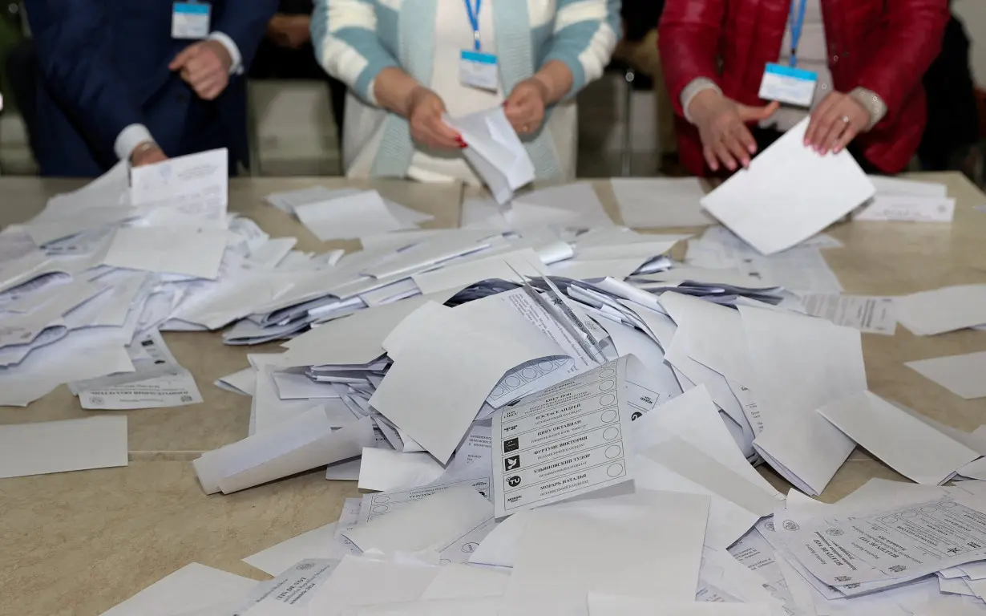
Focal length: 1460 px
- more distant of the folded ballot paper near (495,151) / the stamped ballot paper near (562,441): The folded ballot paper
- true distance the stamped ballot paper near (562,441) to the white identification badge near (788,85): 108 cm
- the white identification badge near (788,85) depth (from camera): 251 cm
